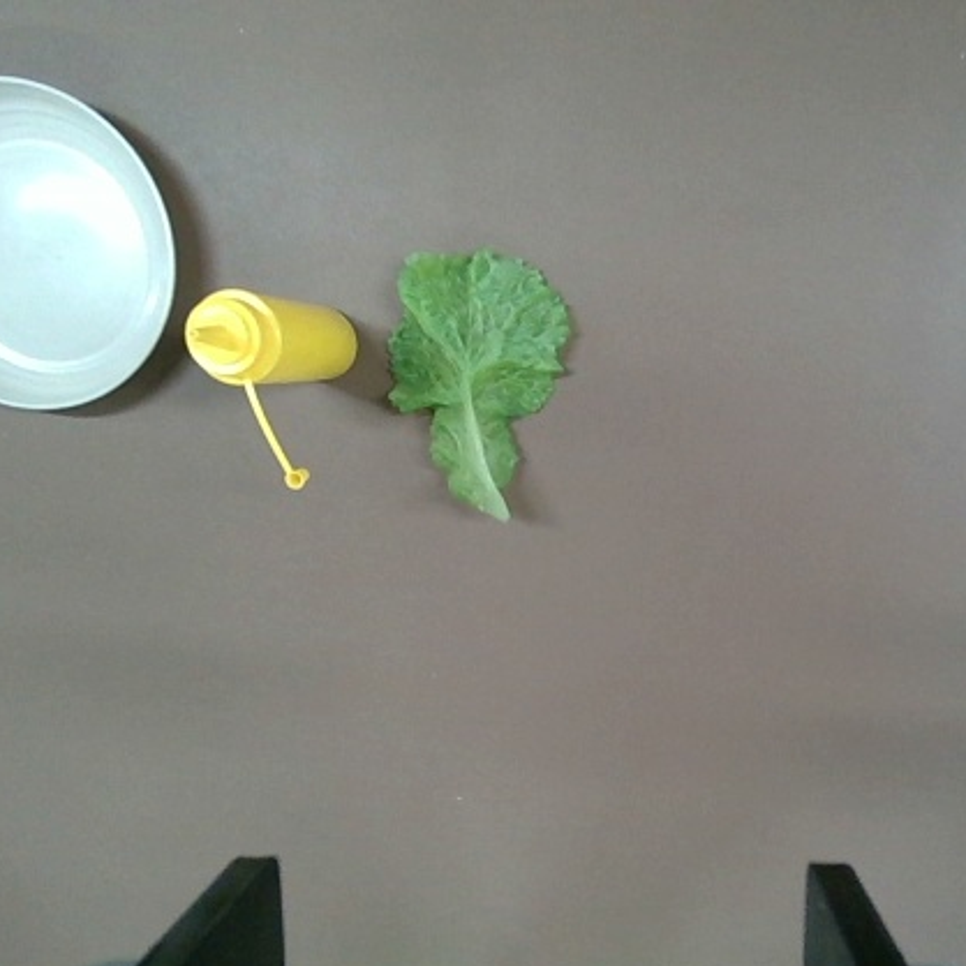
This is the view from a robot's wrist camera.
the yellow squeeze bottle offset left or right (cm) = left 16.8
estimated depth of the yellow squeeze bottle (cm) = 44.5
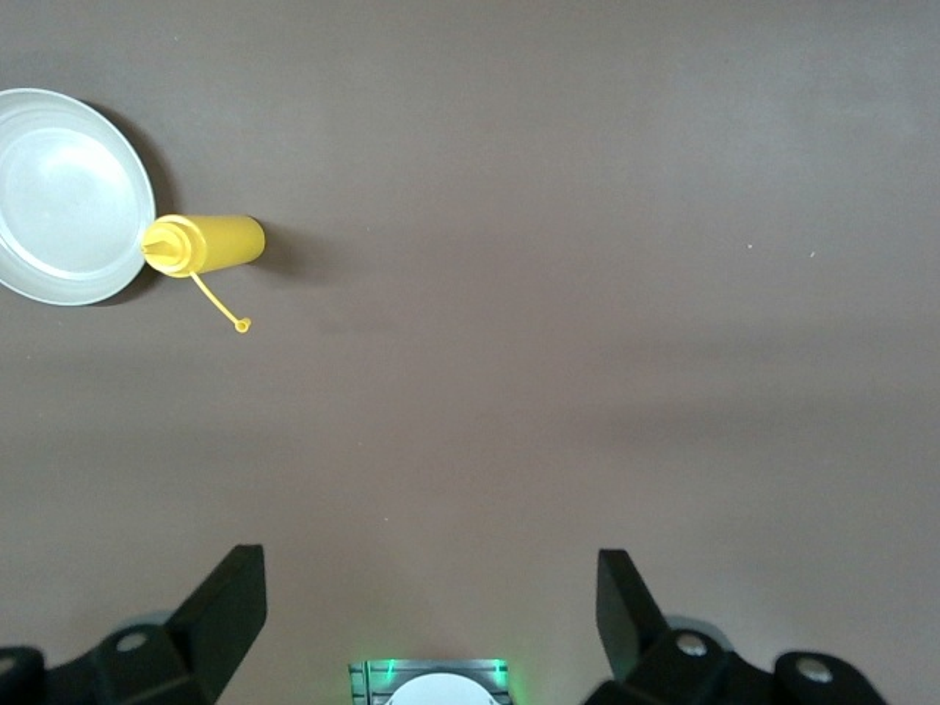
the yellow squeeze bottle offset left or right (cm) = left 20.4
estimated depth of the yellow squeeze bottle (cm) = 42.5
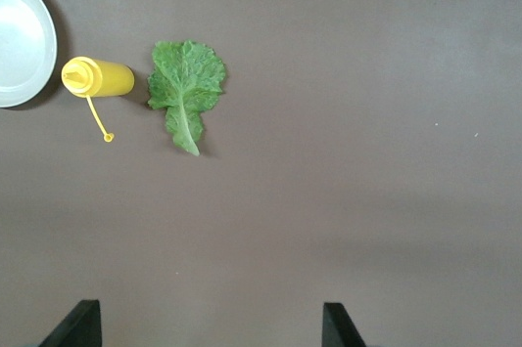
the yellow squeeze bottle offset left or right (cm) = left 16.4
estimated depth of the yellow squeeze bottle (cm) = 44.0
